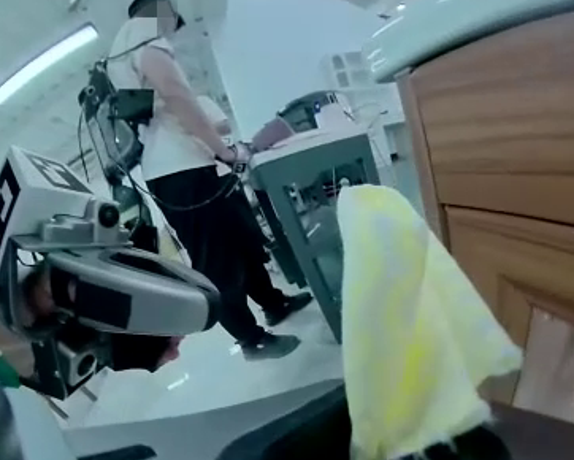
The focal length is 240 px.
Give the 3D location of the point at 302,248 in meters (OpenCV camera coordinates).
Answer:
(0.049, 0.061, 0.816)

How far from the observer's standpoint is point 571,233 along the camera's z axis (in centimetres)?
4.4

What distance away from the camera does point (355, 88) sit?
3.407 meters

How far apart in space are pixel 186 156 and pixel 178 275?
2.483ft

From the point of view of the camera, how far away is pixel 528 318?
0.072 m

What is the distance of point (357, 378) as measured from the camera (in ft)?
0.237

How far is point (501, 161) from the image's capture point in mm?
66

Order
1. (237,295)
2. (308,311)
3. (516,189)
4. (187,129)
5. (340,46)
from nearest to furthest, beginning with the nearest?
(516,189) → (187,129) → (237,295) → (308,311) → (340,46)

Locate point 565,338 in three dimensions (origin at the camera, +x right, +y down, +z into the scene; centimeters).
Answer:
(12.4, 4.9, 5.3)

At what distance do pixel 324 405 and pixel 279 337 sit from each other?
3.475 ft

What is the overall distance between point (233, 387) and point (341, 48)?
167.85 inches

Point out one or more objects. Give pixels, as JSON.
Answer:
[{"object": "yellow cloth", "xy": [406, 324]}]

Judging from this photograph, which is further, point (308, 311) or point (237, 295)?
point (308, 311)

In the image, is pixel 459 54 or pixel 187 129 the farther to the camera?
pixel 187 129

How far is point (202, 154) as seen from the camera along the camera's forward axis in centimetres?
83.5

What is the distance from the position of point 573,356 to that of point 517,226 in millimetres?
76

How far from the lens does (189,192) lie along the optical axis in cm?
84.4

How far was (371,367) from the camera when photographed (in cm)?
7.1
